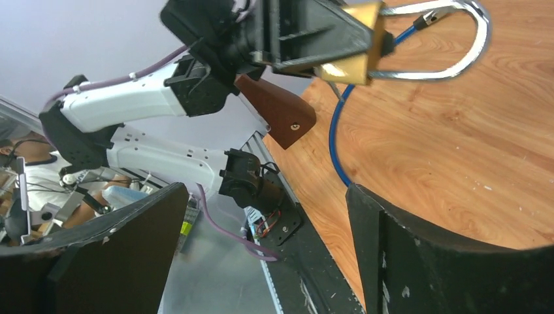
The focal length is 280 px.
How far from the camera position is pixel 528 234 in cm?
27.9

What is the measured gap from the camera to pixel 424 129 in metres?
0.428

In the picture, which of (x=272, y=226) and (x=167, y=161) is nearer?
(x=167, y=161)

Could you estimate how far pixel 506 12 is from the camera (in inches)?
16.93

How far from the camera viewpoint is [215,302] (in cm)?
57.5

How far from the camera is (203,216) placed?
2.660ft

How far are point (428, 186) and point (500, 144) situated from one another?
95 millimetres

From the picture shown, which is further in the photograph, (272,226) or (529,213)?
(272,226)

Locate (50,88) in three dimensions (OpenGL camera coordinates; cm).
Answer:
(-52.0, 15.5, -64.5)

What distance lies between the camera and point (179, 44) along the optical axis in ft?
2.234

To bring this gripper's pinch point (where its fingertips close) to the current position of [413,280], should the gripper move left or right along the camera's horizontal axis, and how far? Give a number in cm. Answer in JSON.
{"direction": "right", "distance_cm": 4.3}

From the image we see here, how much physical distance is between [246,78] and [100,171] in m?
0.479

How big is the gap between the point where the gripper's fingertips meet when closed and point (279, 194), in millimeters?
424

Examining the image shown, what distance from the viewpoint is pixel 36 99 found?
647 millimetres

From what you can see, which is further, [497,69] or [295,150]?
[295,150]

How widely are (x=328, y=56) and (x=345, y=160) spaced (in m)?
0.332

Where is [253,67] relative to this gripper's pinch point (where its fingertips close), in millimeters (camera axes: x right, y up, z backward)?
(-17, 118, -168)

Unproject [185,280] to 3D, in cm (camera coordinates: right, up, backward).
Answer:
(-22.4, -31.4, -70.3)

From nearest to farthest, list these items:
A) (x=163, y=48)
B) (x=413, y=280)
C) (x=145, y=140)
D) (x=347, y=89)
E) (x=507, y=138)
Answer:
(x=413, y=280)
(x=507, y=138)
(x=145, y=140)
(x=347, y=89)
(x=163, y=48)

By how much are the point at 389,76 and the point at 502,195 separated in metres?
0.223

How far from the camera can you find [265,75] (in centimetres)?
77.1

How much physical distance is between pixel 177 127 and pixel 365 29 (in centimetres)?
67.2

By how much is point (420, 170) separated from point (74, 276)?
1.384ft

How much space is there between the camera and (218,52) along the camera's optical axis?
1.047 feet

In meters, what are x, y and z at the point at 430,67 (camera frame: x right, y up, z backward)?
(0.272, 0.154, -0.485)

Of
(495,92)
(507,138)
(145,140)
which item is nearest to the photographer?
(507,138)

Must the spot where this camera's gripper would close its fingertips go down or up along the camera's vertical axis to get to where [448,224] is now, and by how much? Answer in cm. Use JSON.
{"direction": "down", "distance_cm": 6.5}
